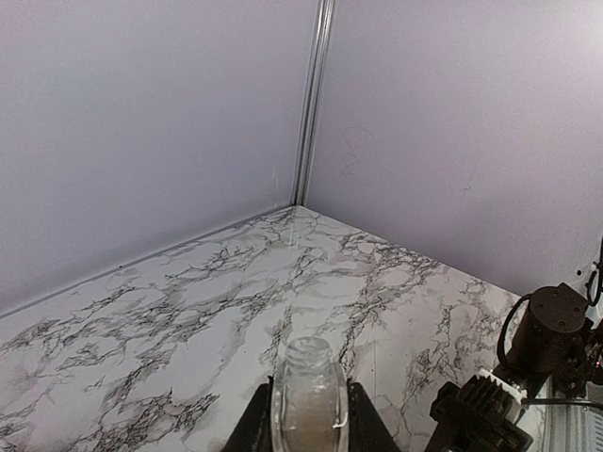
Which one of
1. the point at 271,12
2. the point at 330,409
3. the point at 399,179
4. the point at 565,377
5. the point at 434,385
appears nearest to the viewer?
the point at 330,409

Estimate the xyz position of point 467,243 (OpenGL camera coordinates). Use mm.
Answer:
(385, -28, -698)

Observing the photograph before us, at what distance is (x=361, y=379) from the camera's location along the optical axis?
1.237 feet

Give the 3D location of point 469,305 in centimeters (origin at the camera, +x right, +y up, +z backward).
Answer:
(31.3, -14.2, -54.8)

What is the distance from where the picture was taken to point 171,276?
0.518 m

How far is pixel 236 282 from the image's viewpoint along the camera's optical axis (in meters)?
0.533

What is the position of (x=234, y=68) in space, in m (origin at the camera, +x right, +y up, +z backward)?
(-0.155, 0.345, -0.599)

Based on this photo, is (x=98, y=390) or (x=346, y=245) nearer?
(x=98, y=390)

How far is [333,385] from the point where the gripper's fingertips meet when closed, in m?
0.013

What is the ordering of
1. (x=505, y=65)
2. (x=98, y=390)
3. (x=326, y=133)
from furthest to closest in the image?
(x=326, y=133) > (x=505, y=65) > (x=98, y=390)

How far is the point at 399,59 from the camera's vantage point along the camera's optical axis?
66.7 cm

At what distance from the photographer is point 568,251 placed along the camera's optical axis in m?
0.550

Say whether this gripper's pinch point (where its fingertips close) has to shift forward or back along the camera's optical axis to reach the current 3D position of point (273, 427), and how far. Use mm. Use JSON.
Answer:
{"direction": "back", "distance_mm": 22}

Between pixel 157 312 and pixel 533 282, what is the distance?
0.783 m

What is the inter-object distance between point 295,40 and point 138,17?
41.6cm

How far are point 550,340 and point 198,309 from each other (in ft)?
1.475

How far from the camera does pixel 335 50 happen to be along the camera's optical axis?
0.753m

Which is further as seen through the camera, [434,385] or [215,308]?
[215,308]

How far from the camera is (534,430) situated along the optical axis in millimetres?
288

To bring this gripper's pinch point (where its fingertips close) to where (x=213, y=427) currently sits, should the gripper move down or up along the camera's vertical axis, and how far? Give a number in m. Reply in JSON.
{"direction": "down", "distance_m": 0.156}

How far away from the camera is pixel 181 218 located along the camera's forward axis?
63.4cm

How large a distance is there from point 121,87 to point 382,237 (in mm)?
701

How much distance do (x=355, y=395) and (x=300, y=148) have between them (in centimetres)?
84.5

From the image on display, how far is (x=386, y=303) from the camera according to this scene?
1.740 feet

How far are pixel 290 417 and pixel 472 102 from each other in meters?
0.726

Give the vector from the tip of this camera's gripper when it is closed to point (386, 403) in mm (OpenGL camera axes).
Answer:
(96, -157, -250)

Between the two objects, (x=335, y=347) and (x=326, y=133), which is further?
(x=326, y=133)
